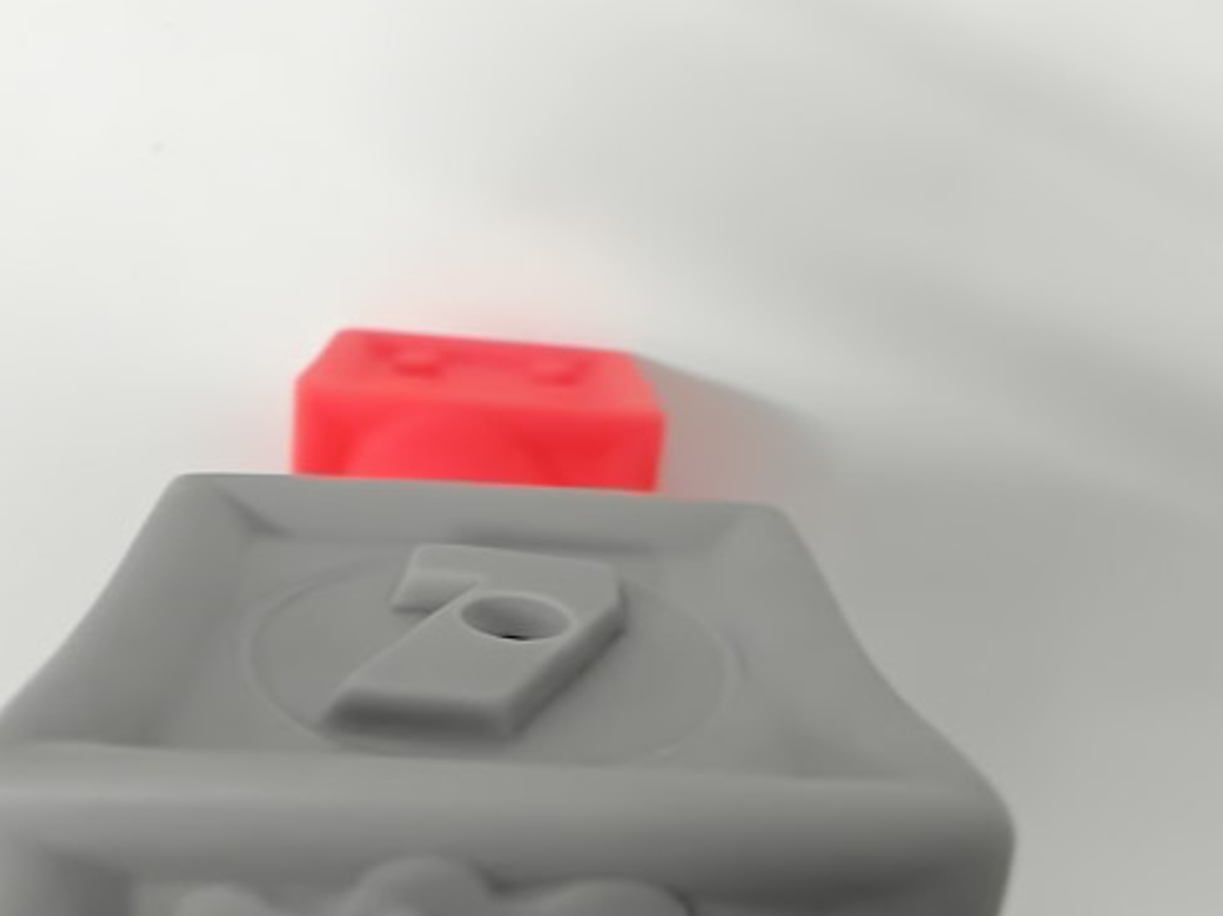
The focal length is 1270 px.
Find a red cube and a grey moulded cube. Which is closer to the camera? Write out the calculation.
Red cube: at (394, 407), depth: about 18.3 cm
Grey moulded cube: at (412, 793), depth: about 6.9 cm
Compare the depths: 6.9 < 18.3
Answer: grey moulded cube
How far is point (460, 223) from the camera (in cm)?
22.6
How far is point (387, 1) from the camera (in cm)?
21.6
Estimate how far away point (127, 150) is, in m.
0.222
